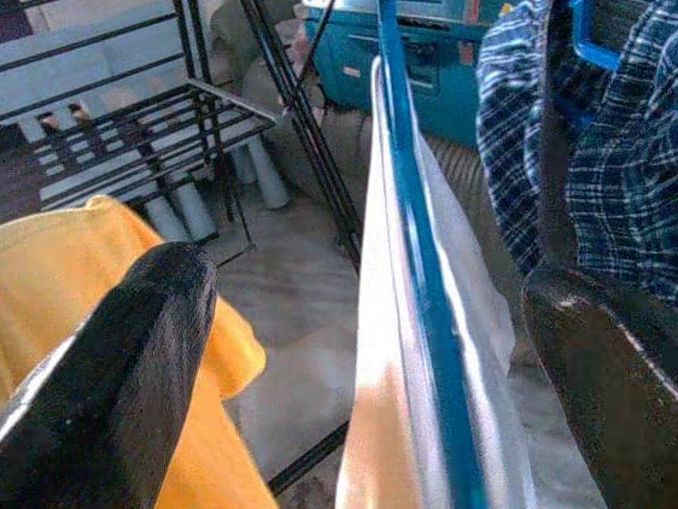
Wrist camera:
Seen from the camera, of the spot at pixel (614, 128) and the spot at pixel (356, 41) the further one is the spot at pixel (356, 41).
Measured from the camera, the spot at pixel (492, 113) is 37 centimetres away.
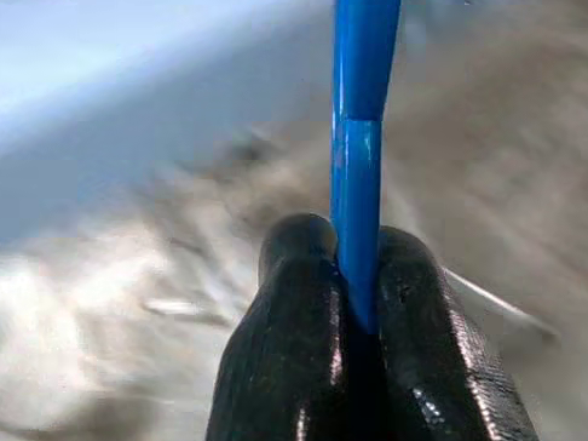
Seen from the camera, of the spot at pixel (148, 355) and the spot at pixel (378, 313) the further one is the spot at pixel (148, 355).
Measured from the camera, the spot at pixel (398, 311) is 6 centimetres away.
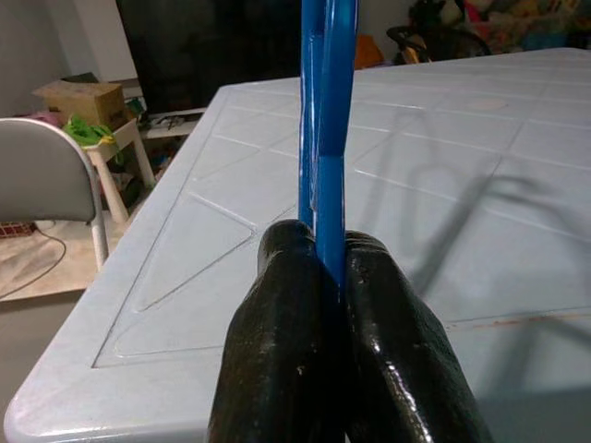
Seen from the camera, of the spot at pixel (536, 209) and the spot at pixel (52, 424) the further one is the spot at pixel (536, 209).
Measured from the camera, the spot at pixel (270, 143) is 42 centimetres away.
